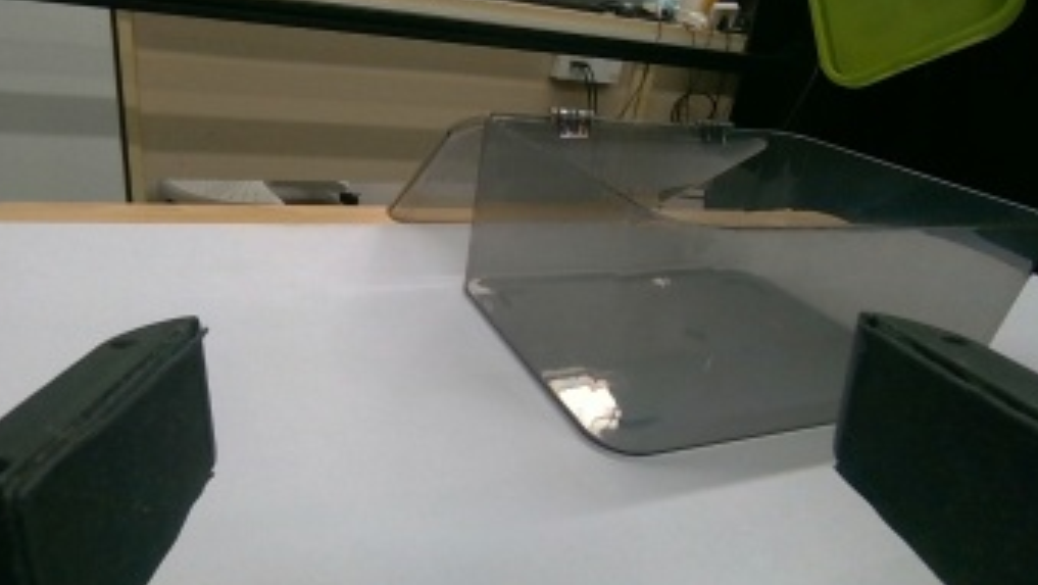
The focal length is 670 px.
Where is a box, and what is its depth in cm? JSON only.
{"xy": [757, 335], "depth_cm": 25.1}
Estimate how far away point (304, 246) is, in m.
0.411
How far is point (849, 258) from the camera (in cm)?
24.9
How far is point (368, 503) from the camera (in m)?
0.222
